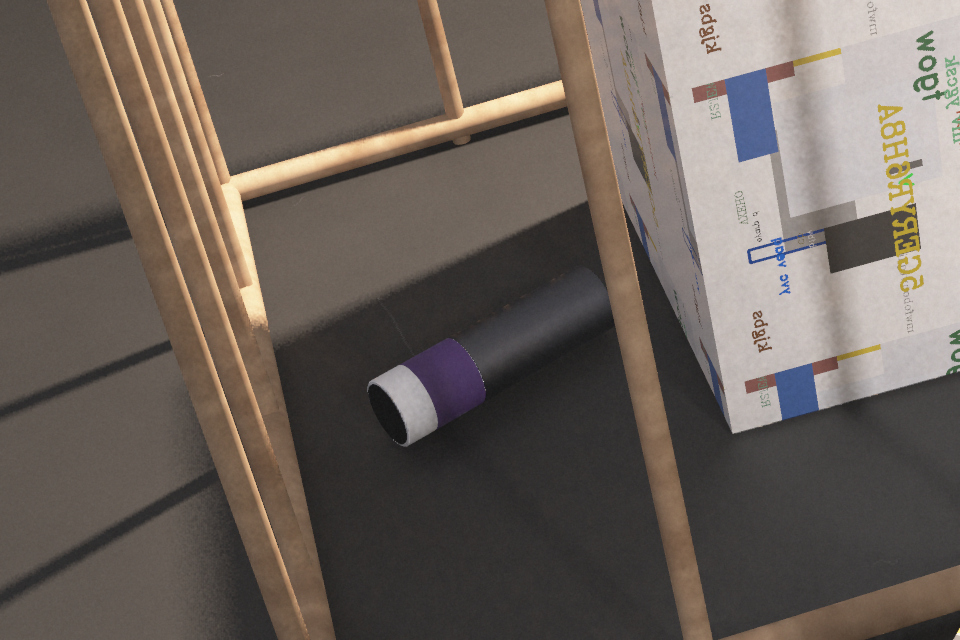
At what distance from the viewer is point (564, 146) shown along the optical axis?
47.2 centimetres

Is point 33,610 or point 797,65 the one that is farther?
point 33,610

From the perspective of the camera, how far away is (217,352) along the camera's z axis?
1.060ft

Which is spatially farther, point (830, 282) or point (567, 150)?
point (567, 150)

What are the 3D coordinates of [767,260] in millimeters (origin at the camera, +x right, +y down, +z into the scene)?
(50, -10, 347)

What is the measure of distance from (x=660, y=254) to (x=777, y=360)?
4.9cm

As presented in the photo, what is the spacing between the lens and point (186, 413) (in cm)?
41.1

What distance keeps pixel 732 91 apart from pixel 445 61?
0.503ft

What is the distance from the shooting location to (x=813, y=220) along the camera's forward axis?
34.4 centimetres

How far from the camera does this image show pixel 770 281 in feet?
1.15

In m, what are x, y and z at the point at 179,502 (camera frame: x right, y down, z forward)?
(-0.058, 0.035, 0.386)

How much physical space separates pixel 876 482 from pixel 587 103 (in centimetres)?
11.8

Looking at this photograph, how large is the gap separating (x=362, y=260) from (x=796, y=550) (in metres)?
0.15

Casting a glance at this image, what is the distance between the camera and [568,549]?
0.35 m

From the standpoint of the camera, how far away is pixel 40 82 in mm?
572

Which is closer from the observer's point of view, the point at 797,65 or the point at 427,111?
the point at 797,65

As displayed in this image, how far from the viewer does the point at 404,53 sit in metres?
0.54
